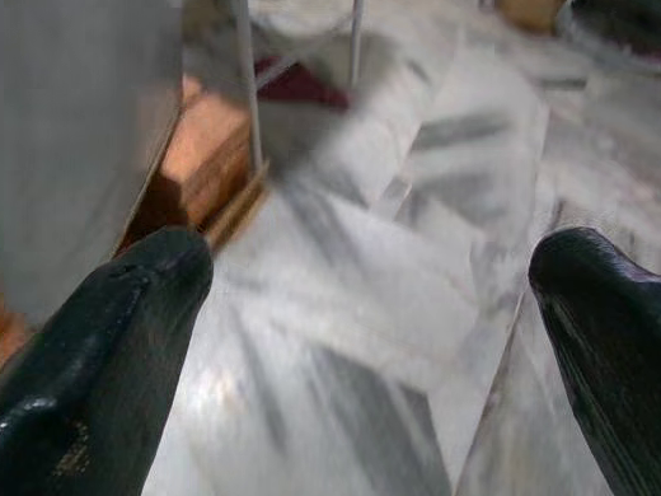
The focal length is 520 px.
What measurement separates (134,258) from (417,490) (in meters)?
0.840

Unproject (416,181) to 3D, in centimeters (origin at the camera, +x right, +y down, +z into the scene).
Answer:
(19.2, -15.0, 115.0)

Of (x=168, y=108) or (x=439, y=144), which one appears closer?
(x=168, y=108)

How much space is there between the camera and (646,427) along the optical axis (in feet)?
0.225

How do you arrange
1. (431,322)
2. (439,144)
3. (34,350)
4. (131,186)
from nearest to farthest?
(34,350) < (131,186) < (431,322) < (439,144)

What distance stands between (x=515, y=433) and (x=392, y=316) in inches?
11.34

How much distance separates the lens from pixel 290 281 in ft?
3.079

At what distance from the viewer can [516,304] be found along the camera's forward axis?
1.037 meters

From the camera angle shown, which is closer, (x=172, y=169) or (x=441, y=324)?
(x=172, y=169)

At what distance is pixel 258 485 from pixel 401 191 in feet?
2.115

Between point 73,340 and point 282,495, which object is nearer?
point 73,340

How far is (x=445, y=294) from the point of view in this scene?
100.6 centimetres

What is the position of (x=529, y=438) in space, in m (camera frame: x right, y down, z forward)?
(0.344, 0.328, 0.903)

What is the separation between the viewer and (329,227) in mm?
1025

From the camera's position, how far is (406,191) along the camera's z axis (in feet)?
3.694

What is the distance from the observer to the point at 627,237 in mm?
1232

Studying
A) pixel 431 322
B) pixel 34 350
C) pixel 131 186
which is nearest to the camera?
pixel 34 350

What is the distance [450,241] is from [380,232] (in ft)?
0.506

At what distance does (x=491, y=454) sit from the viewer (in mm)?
872

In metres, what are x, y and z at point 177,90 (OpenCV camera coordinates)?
(-0.238, -0.244, 0.788)

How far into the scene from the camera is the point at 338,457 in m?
0.811

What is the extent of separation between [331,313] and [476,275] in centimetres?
32.4

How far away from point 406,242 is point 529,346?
308 mm
